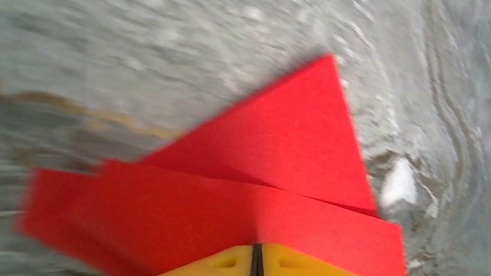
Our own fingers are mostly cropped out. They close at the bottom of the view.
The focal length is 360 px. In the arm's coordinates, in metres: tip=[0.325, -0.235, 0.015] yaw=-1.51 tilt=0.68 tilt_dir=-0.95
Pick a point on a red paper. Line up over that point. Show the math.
Red paper: pixel (286, 139)
Going straight down, the gripper lands at: (250, 260)
Error right in the picture ~ 0.009 m
Error up in the picture ~ 0.032 m
Picture right, in the arm's axes = (cos(yaw), sin(yaw)) = (cos(-1.51), sin(-1.51)) = (0.061, -0.998)
Picture up, in the arm's axes = (-sin(yaw), cos(yaw)) = (0.998, 0.061)
Move = error right * picture right + error up * picture up = 0.009 * (0.061, -0.998) + 0.032 * (0.998, 0.061) = (0.032, -0.007) m
Target = tip + move = (0.325, -0.235) + (0.032, -0.007) = (0.357, -0.242) m
Distance to move = sqrt(0.032**2 + (-0.007)**2) = 0.033 m
Lined up already (within 0.02 m)? 0.033 >= 0.02, so no
